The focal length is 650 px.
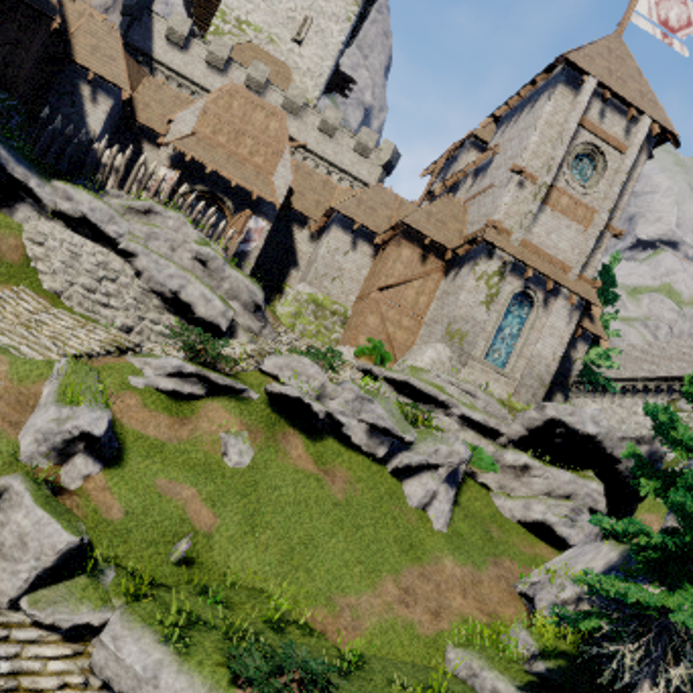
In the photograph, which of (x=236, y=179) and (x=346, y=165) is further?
(x=346, y=165)

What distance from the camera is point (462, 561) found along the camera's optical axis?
64.7 ft

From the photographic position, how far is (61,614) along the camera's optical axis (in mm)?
11138

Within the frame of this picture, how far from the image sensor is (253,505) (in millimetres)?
17070

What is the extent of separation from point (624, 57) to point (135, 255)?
26.8 m

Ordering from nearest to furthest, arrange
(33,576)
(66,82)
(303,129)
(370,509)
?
(33,576)
(370,509)
(66,82)
(303,129)

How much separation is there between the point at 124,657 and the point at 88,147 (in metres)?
22.1

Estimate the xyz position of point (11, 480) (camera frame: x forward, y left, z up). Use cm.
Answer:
(1333, 724, -291)

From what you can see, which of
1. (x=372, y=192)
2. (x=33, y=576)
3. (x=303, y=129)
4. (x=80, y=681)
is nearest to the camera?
(x=80, y=681)

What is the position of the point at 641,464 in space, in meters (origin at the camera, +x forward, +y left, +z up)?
(13.51, -6.03, -2.51)

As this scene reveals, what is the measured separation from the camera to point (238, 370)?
21539mm

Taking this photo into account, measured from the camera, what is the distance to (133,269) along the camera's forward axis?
24995mm

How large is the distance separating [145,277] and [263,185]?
11562 millimetres

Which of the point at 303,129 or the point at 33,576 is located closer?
the point at 33,576

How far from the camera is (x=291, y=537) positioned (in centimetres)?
1696

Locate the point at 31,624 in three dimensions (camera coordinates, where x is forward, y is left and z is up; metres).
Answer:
(11.25, 5.97, -5.24)

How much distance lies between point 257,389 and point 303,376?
153 cm

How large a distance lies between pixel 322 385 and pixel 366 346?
34.2ft

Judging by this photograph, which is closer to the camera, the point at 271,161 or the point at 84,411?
the point at 84,411

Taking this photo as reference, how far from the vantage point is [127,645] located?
424 inches

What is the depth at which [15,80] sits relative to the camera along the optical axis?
2922 cm

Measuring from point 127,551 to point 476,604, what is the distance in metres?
10.3

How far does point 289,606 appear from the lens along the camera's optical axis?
14689 mm
